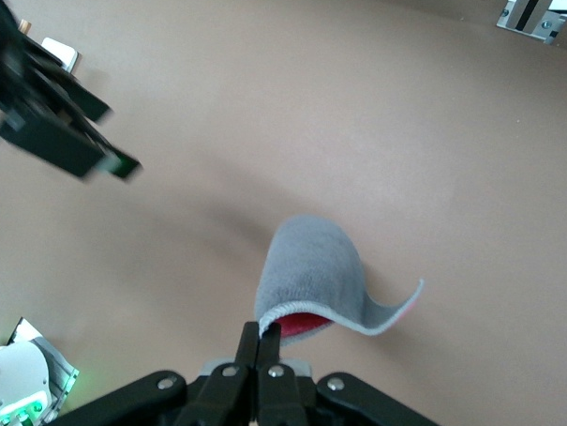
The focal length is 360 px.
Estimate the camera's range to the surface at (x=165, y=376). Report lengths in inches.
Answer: 4.4
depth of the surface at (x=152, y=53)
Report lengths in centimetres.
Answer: 76.7
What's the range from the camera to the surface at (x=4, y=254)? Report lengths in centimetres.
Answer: 84.8
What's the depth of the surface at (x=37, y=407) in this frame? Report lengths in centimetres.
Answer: 74.3
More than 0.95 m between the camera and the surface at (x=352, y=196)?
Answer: no
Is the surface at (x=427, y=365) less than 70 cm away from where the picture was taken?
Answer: yes
